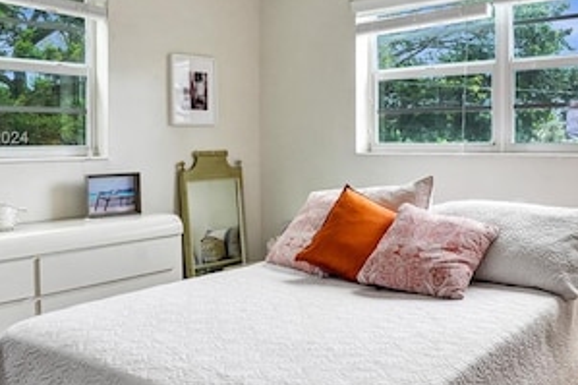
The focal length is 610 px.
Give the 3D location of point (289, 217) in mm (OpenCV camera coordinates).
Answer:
(20, 164, 4288)

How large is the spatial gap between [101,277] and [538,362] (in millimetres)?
2156

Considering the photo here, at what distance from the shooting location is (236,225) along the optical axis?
4261 millimetres

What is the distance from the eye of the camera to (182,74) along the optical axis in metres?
3.93

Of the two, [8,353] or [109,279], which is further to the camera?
[109,279]

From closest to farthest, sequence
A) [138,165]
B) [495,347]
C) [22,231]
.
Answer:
[495,347], [22,231], [138,165]

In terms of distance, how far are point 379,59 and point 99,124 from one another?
1.69m

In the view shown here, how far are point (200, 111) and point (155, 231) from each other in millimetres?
933

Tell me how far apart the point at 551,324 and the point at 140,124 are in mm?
2629

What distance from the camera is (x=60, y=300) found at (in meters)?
3.16

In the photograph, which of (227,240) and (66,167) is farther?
(227,240)

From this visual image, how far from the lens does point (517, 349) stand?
1924 millimetres

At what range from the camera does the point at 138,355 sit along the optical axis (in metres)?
1.88

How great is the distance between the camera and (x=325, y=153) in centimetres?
398

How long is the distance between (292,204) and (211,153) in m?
0.63

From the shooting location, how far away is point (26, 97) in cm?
351

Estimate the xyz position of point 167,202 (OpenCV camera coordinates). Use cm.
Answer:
(-73, 5, 399)

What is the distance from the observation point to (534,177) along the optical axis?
2.97 metres

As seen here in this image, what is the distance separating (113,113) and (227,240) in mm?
1102

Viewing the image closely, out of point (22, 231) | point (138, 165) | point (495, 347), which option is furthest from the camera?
point (138, 165)

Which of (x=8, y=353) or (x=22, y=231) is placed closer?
(x=8, y=353)

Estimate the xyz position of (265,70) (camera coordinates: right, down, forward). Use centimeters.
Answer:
(-15, -87, 434)

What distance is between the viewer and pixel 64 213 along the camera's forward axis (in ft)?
11.7
